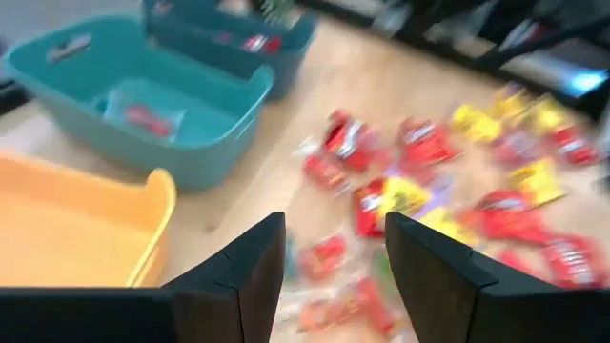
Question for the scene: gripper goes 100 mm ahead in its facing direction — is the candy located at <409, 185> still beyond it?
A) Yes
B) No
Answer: A
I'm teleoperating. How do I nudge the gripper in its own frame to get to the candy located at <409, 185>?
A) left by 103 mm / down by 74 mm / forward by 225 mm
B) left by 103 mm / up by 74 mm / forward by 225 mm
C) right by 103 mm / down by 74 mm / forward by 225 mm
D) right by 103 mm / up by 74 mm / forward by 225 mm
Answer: C
